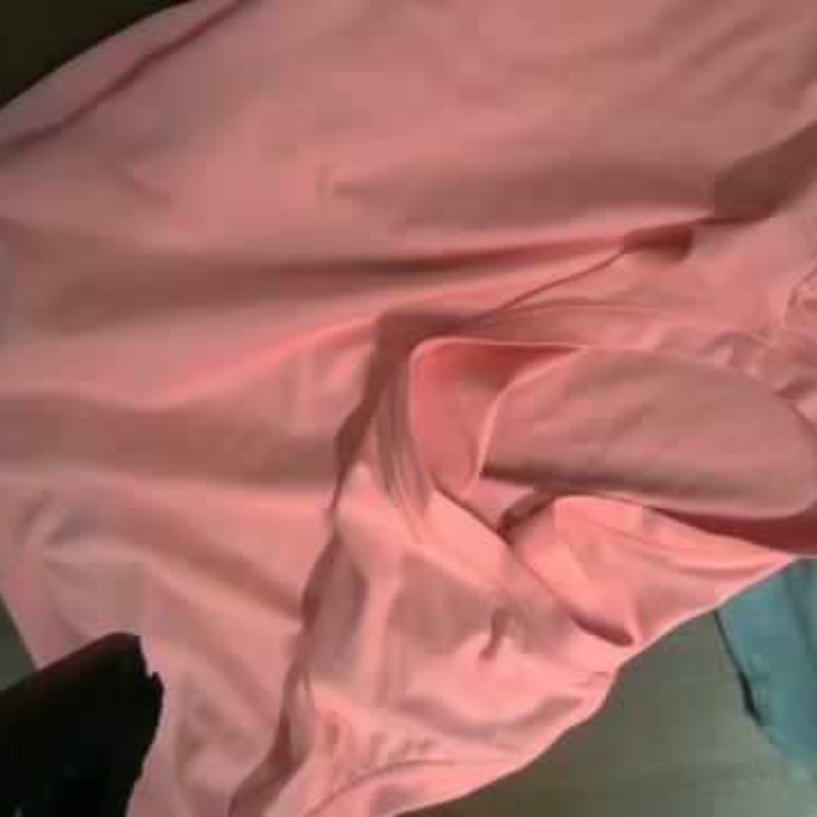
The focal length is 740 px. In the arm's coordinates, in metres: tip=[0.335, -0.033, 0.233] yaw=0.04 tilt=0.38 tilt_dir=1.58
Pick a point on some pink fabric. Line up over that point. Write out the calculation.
Pink fabric: at (398, 325)
Where the gripper would land: (487, 457)
Gap right in the image: about -0.041 m
Gap up in the image: about 0.061 m
Image right, in the arm's axes = (cos(yaw), sin(yaw)) = (cos(0.04), sin(0.04)) = (0.999, 0.040)
Image up, in the arm's axes = (-sin(yaw), cos(yaw)) = (-0.040, 0.999)
Move = gap right * image right + gap up * image up = -0.041 * (0.999, 0.040) + 0.061 * (-0.040, 0.999) = (-0.043, 0.059) m
Target = tip + move = (0.335, -0.033) + (-0.043, 0.059) = (0.292, 0.026) m
Length of the move = sqrt((-0.043)^2 + 0.059^2) = 0.073 m
Already lined up (within 0.02 m)? 0.073 >= 0.02, so no
